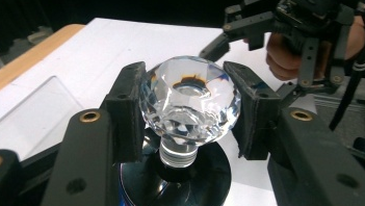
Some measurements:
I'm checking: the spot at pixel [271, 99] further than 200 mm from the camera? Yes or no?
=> no
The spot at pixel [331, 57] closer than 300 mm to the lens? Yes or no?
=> yes
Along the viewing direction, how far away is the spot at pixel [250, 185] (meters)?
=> ~0.241 m
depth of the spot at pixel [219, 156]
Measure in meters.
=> ~0.113 m
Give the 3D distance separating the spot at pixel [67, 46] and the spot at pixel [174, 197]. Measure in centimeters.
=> ~48.0 cm
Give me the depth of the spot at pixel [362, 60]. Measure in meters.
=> ~0.262 m
